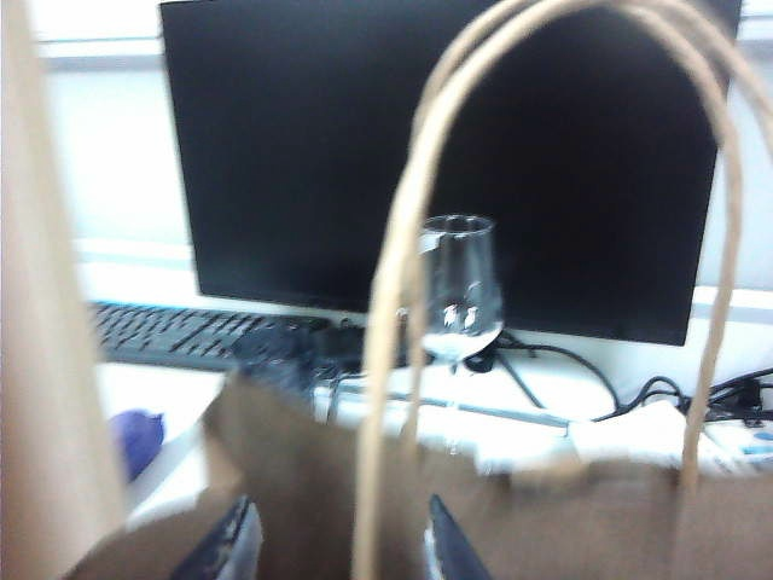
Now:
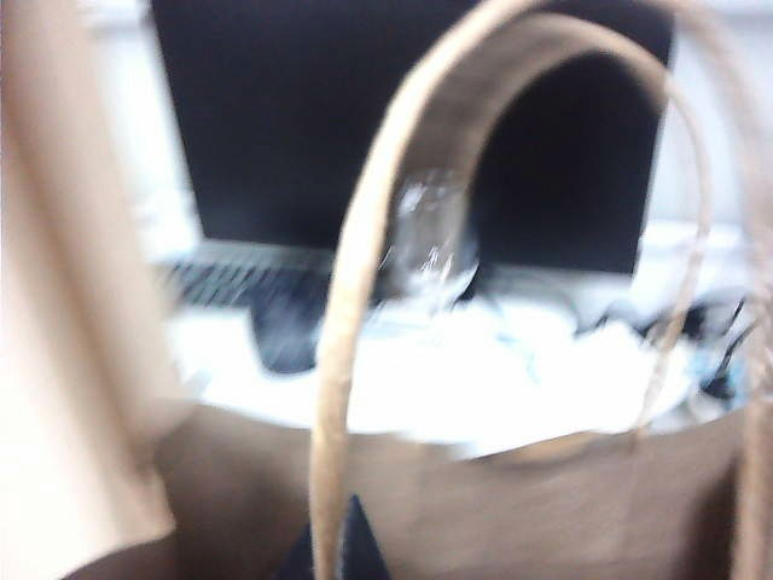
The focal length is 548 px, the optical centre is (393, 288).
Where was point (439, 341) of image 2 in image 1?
[454, 414]
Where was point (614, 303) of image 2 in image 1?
[654, 383]
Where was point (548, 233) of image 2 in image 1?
[582, 294]
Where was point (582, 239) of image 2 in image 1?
[621, 302]
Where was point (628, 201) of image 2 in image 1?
[674, 259]
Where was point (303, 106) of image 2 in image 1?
[315, 148]
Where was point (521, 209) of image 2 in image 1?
[550, 265]
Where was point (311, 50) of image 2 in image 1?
[325, 89]
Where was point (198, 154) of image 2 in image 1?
[201, 197]
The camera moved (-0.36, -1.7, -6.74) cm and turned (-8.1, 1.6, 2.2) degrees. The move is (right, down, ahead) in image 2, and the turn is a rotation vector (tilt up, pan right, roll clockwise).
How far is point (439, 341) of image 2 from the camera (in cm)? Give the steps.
Same point in image 1: (454, 414)
Lens distortion: small
Corrected for the turn = (454, 414) rotated by (8.1, -1.6, -2.2) degrees = (441, 332)
Disparity in y = 332 - 341 = -9 px, too small to triangulate
Depth by eye ~ 66.0 cm
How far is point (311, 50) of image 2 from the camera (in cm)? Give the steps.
Same point in image 1: (325, 89)
Lens distortion: small
Corrected for the turn = (325, 89) rotated by (8.1, -1.6, -2.2) degrees = (295, -2)
Disparity in y = -2 - 50 = -52 px
Pixels from centre = -2 - 288 = -290 px
Depth = (focal length * move down - pixels from centre * move ahead) / disparity = (548 * (-1.7) - (-290) * (-6.74)) / (-52) = (-931.6 - 1954.6) / (-52) = -2886.2 / (-52) = 55.5 cm
